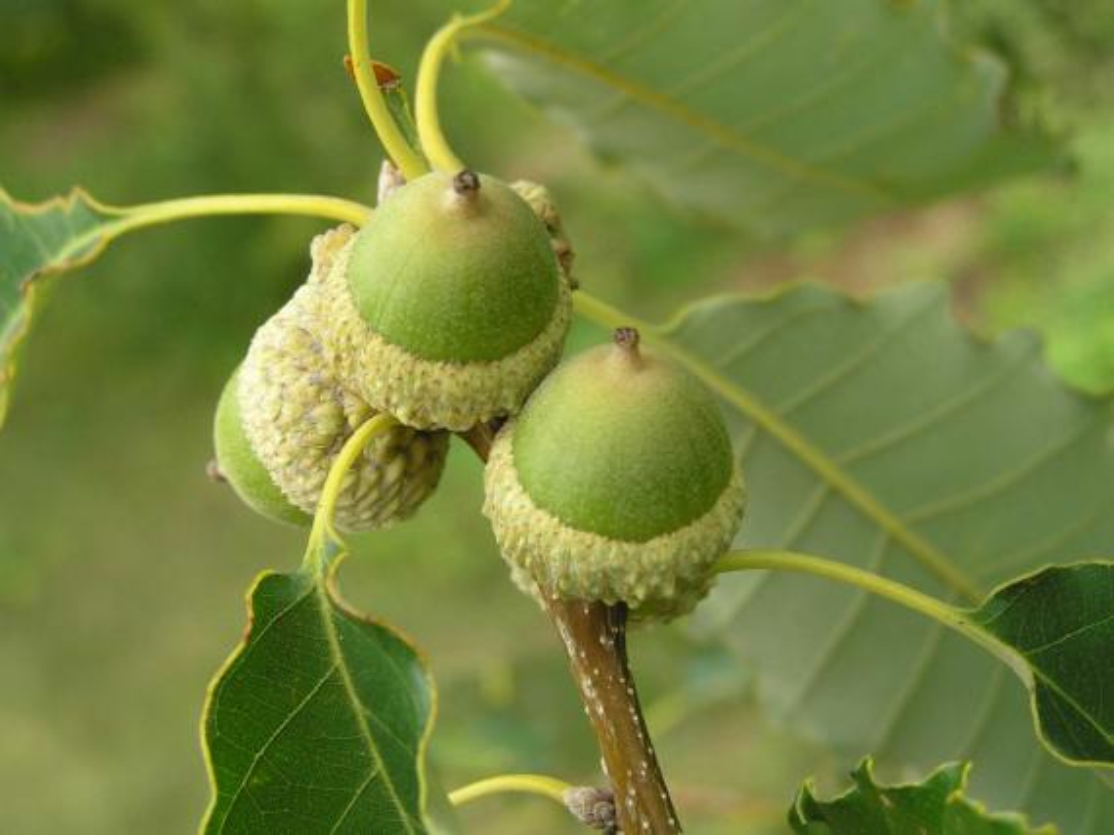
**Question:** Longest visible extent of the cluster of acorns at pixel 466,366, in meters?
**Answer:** approx. 0.040 m

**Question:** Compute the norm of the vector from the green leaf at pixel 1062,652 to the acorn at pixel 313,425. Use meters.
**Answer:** approx. 0.068 m

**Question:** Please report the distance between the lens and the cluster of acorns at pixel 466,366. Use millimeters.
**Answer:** approx. 176 mm

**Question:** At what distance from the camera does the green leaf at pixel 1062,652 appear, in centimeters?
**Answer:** approx. 17.9 cm

